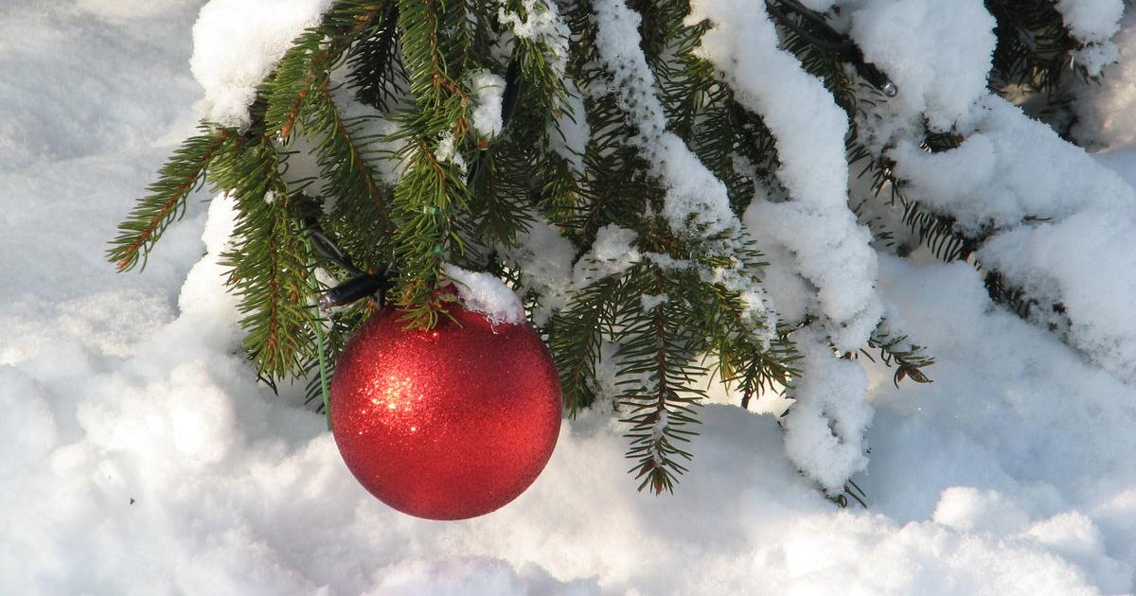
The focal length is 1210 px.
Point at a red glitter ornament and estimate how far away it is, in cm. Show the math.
Location: (445, 412)
Edge pixels: (331, 408), (559, 416)
Apparent size = √((559 − 331)² + (416 − 408)²) = 228 px
Real size ≈ 7.9 cm
Depth = focal length × real size ÷ apparent size = 1210 × 7.9 ÷ 228 = 41.9 cm
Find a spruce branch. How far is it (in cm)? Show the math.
Location: (268, 257)
Edge pixels: (250, 140), (286, 376)
Apparent size = √((286 − 250)² + (376 − 140)²) = 239 px
Real size ≈ 8.6 cm
Depth = focal length × real size ÷ apparent size = 1210 × 8.6 ÷ 239 = 43.5 cm
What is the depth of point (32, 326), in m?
0.607
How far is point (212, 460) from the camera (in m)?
0.513
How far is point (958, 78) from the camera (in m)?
0.601
